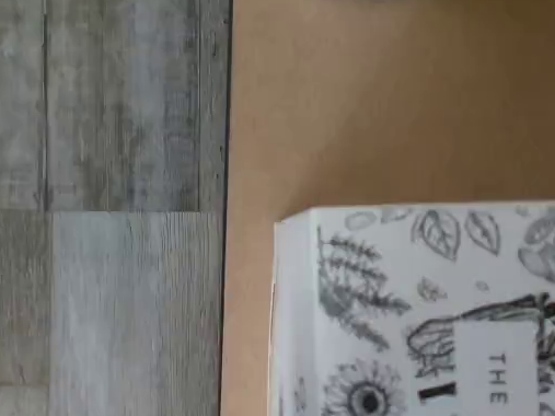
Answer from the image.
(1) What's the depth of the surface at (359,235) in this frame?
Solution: 12.2 centimeters
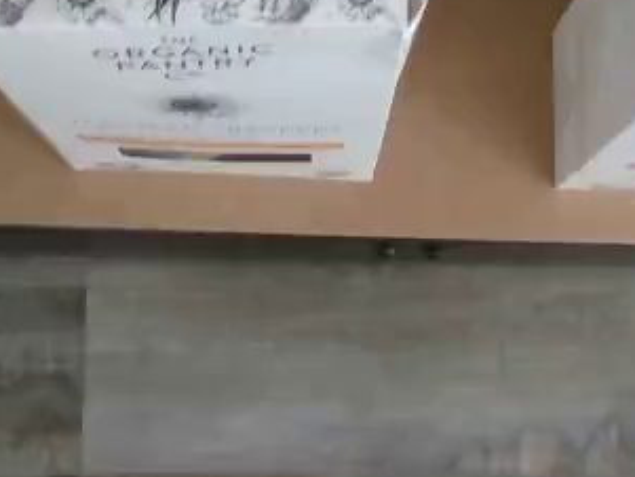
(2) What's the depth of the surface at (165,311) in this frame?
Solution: 56.9 centimeters
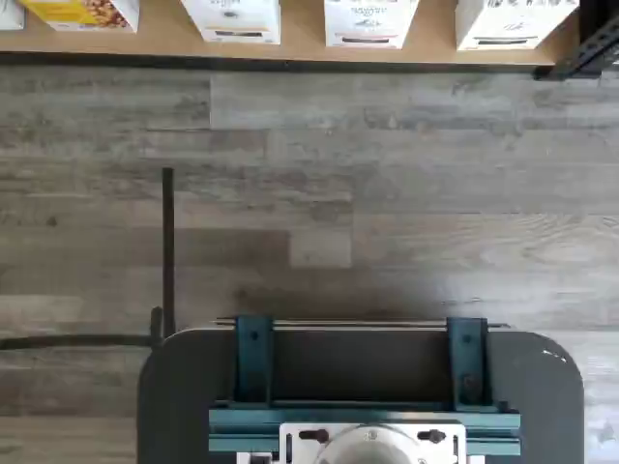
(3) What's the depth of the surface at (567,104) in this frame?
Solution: 98.5 centimeters
